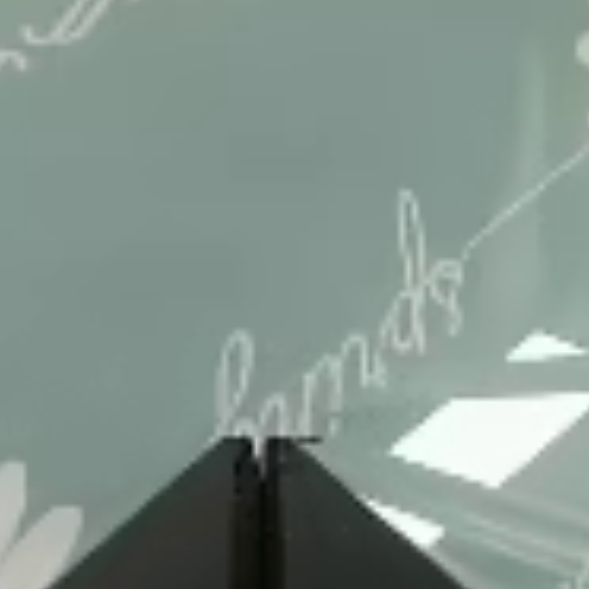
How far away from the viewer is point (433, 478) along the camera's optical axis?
432 mm

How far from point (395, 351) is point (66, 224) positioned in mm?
105

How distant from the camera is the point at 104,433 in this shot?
376mm

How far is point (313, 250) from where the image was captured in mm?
404

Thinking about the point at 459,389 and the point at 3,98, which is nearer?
the point at 3,98

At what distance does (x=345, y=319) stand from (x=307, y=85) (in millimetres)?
64

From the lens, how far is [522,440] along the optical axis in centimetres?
44.8

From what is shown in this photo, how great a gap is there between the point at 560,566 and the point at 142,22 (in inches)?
8.21

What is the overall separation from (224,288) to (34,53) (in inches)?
3.05

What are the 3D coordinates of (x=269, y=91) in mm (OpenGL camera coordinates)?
(-7, 53, -394)

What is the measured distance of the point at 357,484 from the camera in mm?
418

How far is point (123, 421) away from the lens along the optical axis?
0.379 m

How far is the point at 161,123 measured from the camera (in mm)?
378

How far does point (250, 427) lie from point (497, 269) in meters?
0.091

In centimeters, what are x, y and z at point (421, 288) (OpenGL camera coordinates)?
(3.5, 0.2, -42.4)

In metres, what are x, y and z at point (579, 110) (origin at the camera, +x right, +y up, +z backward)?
(0.084, 0.055, -0.451)

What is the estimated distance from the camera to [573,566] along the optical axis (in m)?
0.462

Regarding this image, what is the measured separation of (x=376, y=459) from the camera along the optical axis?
420 millimetres

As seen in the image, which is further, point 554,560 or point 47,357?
point 554,560

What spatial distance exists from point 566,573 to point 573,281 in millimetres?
88

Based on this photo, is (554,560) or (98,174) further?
(554,560)
